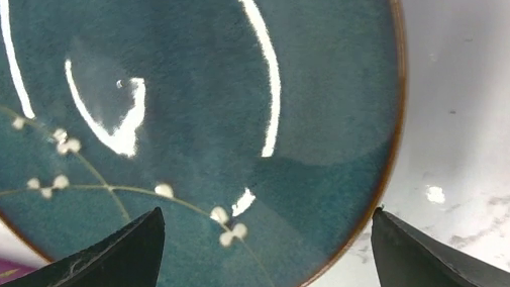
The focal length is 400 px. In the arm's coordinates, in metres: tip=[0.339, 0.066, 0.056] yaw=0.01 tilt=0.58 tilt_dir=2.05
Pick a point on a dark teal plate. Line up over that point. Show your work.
Dark teal plate: at (205, 73)
Spot straight below the gripper: (281, 196)
Offset right in the image ≈ -0.033 m
Offset up in the image ≈ 0.050 m
Image right, in the arm's axes = (cos(yaw), sin(yaw)) = (cos(0.01), sin(0.01)) = (1.000, 0.010)
Image up, in the arm's axes = (-sin(yaw), cos(yaw)) = (-0.010, 1.000)
Move = offset right × image right + offset up × image up = -0.033 × (1.000, 0.010) + 0.050 × (-0.010, 1.000) = (-0.034, 0.050) m
Target = tip + move = (0.339, 0.066) + (-0.034, 0.050) = (0.305, 0.116) m
Distance to move = √((-0.034)² + 0.050²) = 0.060 m
Lined up to begin with (within 0.02 m)? 0.060 ≥ 0.02, so no
